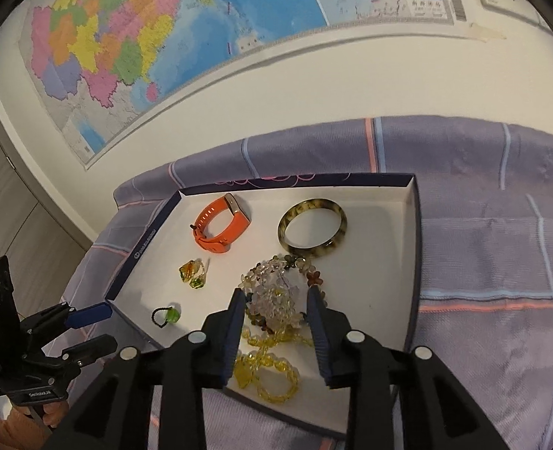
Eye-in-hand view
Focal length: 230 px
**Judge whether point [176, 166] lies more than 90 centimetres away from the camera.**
Nope.

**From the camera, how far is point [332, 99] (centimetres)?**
Around 23.1 centimetres.

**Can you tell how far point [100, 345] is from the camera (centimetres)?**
Around 12.7 centimetres.

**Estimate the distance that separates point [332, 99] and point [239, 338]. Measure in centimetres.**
Around 25.2 centimetres.

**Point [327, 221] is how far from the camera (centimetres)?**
Around 20.2 centimetres.

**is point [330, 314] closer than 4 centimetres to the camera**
Nope.

